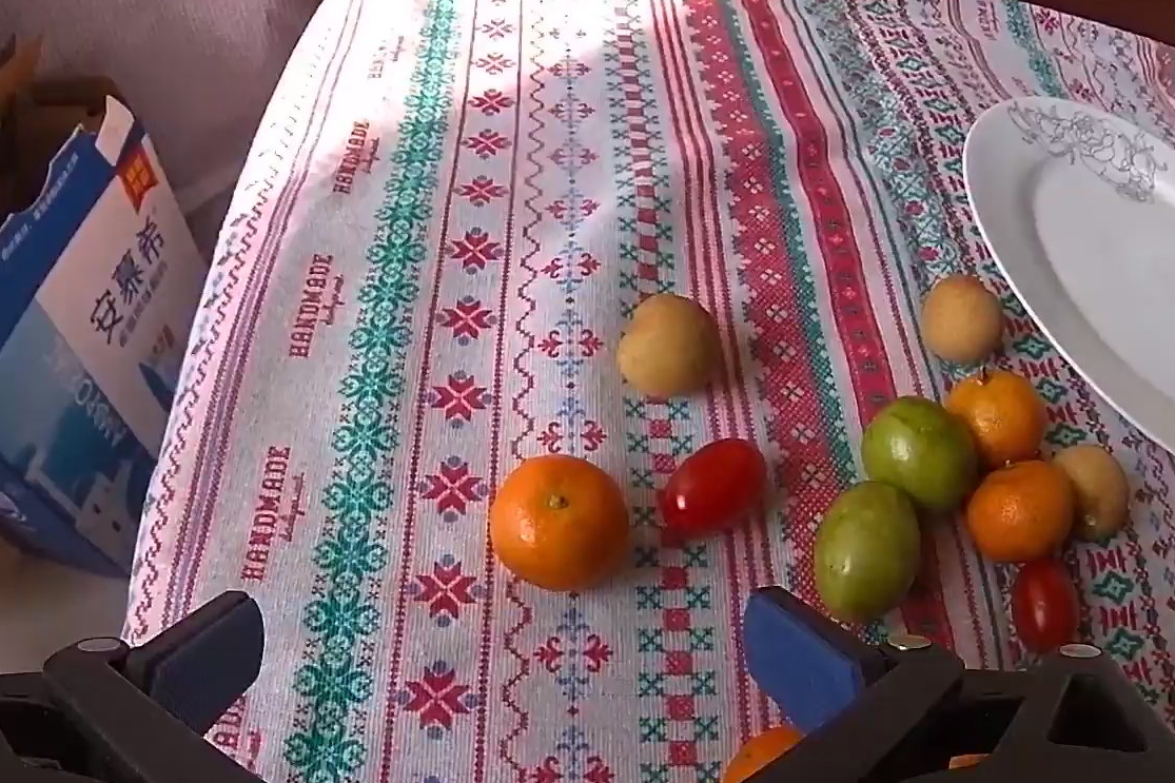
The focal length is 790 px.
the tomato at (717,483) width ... 2.1 cm
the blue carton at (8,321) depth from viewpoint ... 36.8 cm
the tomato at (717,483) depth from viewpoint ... 19.2 cm
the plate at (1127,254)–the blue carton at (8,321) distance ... 54.5 cm
